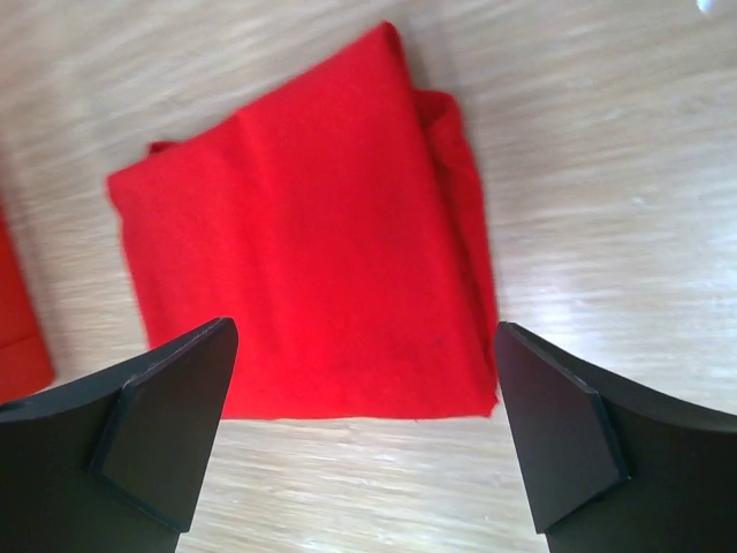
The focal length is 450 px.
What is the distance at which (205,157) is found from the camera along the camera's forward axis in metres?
0.290

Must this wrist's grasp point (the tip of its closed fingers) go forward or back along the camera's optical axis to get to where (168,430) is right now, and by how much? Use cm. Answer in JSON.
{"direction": "back", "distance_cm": 4.9}

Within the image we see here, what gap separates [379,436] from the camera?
1.035 ft

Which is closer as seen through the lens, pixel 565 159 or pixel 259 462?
pixel 565 159

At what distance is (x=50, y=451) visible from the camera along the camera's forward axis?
0.064 meters

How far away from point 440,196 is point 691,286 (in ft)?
0.412

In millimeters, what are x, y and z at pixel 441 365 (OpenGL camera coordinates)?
(39, -50, -249)

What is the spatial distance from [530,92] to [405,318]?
0.131 meters

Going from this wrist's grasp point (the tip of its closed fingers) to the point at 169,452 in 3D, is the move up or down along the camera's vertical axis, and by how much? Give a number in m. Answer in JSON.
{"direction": "down", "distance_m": 0.022}

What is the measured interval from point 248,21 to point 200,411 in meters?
0.248

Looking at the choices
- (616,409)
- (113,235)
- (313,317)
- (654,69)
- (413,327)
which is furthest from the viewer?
(113,235)

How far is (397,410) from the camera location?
0.889 ft

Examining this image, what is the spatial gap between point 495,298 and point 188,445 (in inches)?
7.17

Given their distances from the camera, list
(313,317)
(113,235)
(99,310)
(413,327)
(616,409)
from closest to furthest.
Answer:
(616,409) → (413,327) → (313,317) → (113,235) → (99,310)

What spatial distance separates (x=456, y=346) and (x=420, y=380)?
0.033m

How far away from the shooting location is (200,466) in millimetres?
120

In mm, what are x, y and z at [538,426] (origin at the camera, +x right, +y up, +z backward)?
(41, -37, -110)

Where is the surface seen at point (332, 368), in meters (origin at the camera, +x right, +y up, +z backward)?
(-0.024, -0.058, -0.282)

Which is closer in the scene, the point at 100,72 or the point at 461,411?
the point at 461,411

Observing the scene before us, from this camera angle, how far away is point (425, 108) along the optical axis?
0.759 ft

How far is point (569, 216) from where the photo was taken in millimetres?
225

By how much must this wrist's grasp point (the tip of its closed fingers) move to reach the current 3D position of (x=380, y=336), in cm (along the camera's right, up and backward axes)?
(0.9, -1.7, -11.1)

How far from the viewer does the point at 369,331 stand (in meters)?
0.262

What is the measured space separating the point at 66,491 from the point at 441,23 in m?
0.240

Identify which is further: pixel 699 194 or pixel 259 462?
pixel 259 462

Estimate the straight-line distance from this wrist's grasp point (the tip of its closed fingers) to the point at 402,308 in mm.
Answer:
102

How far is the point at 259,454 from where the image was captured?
0.377m
